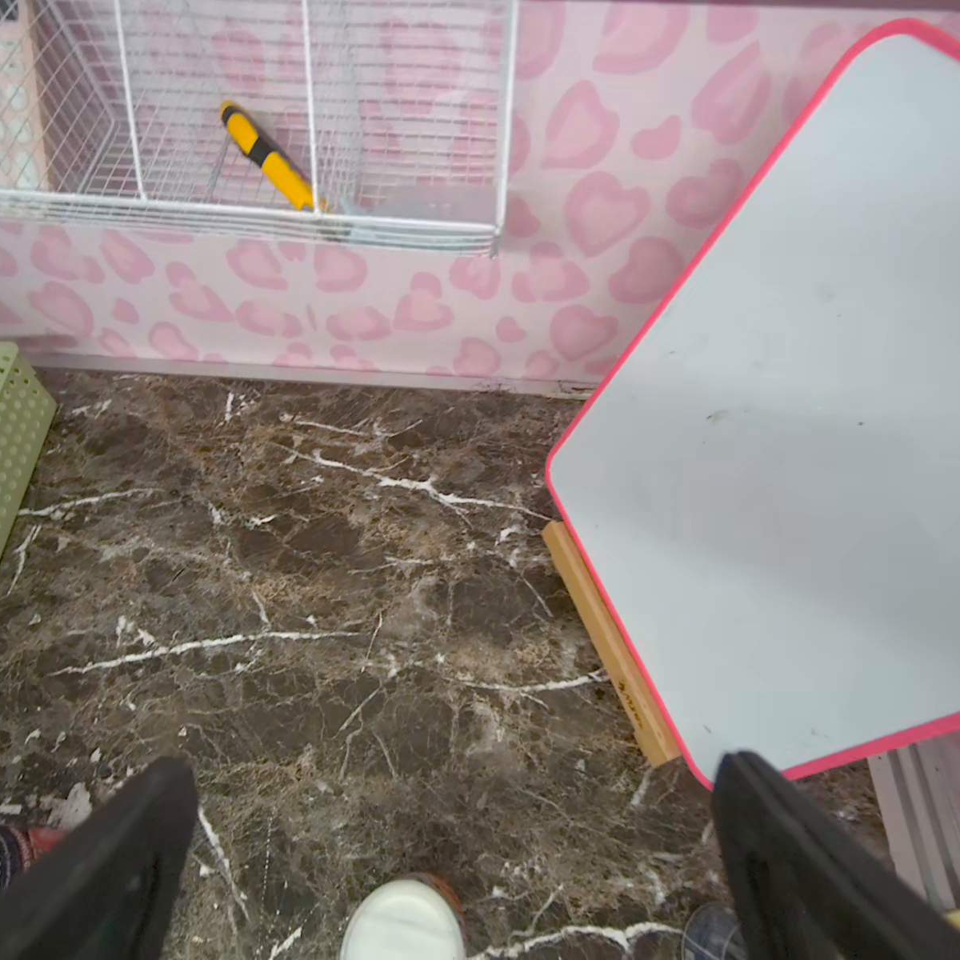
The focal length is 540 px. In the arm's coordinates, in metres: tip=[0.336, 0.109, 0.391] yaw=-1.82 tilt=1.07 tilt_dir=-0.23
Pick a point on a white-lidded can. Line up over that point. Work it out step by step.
White-lidded can: pixel (407, 922)
Where the gripper would land: (467, 861)
Gap right in the picture ~ -0.032 m
Gap up in the picture ~ -0.029 m
Picture right, in the arm's axes = (cos(yaw), sin(yaw)) = (cos(-1.82), sin(-1.82)) = (-0.247, -0.969)
Picture up, in the arm's axes = (-sin(yaw), cos(yaw)) = (0.969, -0.247)
Move = gap right * picture right + gap up * picture up = -0.032 * (-0.247, -0.969) + (-0.029) * (0.969, -0.247) = (-0.020, 0.038) m
Target = tip + move = (0.336, 0.109) + (-0.020, 0.038) = (0.316, 0.147) m
Distance to move = sqrt((-0.020)**2 + 0.038**2) = 0.043 m
Lined up before moving (within 0.02 m)? 0.043 >= 0.02, so no
